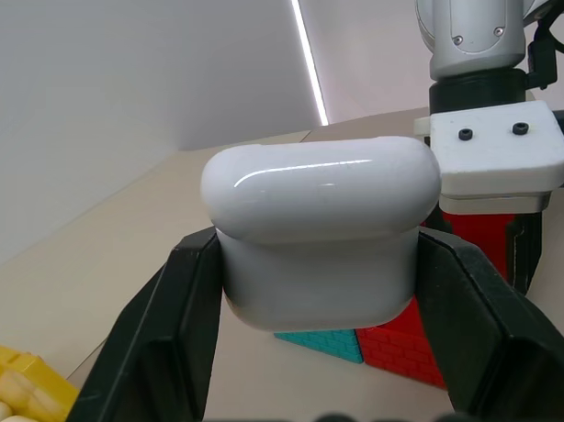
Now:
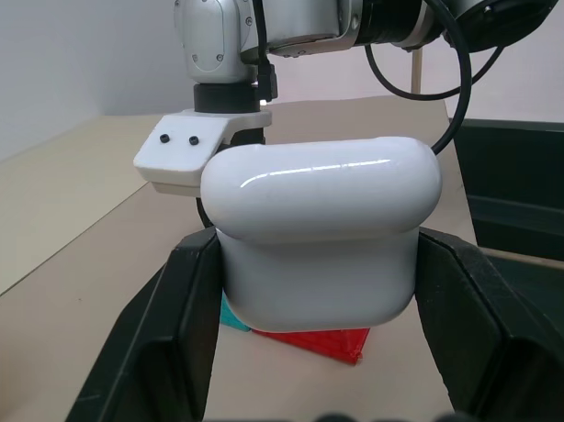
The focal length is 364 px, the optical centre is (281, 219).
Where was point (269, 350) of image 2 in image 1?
[394, 392]
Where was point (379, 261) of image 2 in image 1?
moved
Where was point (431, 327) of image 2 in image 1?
on the gripper
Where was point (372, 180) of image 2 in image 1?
moved
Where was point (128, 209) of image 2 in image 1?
hidden
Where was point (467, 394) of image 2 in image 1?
on the gripper
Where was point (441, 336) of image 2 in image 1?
on the gripper
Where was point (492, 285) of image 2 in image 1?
on the gripper
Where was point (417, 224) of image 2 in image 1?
on the gripper
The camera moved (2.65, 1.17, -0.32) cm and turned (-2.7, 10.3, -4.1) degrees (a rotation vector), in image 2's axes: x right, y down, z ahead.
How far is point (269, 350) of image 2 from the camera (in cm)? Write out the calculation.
Match in image 1: (394, 392)
Lens distortion: small
Without the rotation = (394, 392) rotated by (2.7, -10.3, 4.1) degrees = (313, 371)
Shift in x = 313 - 269 = 44 px
Pixels from centre = 313 - 281 = 32 px
Depth = (focal length * move right - pixels from centre * move ahead) / shift = (364 * 2.65 - 32 * (-0.32)) / 44 = (964.6 - (-10.24)) / 44 = 974.84 / 44 = 22.2 cm
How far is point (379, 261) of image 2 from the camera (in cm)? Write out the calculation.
Match in image 1: it moved, so can't triangulate
Estimated depth ≈ 8.7 cm
